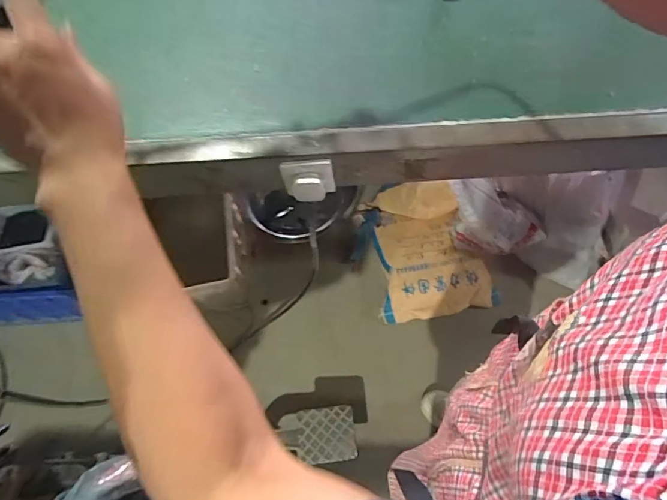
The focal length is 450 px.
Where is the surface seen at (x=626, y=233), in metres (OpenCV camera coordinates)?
(0.953, -0.054, 1.376)

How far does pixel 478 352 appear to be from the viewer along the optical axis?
1366mm

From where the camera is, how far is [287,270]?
148.7 cm

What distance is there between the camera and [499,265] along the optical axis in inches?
57.46

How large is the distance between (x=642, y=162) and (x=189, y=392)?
0.850 m

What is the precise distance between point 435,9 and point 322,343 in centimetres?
97.8

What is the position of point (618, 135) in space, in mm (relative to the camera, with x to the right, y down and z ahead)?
(482, -193, 716)

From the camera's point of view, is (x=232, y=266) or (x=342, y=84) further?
(x=232, y=266)

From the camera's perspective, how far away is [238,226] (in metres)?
1.490

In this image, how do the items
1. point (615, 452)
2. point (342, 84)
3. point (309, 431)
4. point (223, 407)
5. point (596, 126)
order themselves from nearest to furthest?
point (615, 452)
point (223, 407)
point (596, 126)
point (342, 84)
point (309, 431)

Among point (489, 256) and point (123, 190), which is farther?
point (489, 256)

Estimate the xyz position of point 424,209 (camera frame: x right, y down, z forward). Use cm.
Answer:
(29.3, -13.0, 141.7)

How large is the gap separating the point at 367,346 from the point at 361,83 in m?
0.854

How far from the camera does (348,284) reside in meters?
1.501

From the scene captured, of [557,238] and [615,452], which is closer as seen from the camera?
[615,452]

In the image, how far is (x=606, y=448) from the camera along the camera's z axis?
18.1 centimetres

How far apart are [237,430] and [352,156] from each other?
56.4 cm

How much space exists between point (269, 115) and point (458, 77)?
356mm

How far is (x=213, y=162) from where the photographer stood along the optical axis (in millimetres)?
768

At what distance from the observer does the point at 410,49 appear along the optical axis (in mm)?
845

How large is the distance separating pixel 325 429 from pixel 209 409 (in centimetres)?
104.8

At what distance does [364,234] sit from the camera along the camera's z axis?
5.078 ft

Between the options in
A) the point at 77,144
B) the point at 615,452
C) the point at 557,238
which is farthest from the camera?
the point at 557,238
